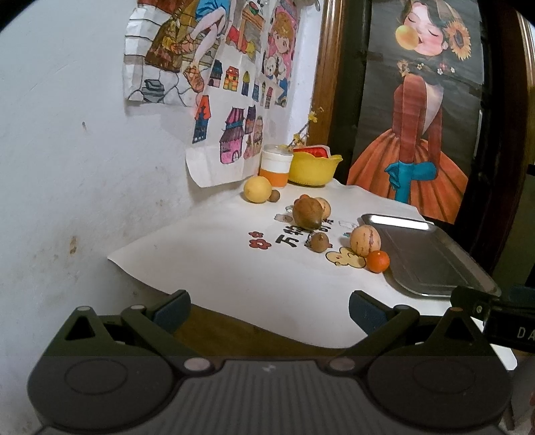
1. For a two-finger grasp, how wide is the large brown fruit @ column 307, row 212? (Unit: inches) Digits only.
2.0
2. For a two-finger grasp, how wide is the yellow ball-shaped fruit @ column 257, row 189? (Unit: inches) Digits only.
2.3
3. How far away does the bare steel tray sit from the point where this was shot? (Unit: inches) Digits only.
14.2
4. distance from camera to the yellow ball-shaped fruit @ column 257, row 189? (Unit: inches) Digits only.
19.6
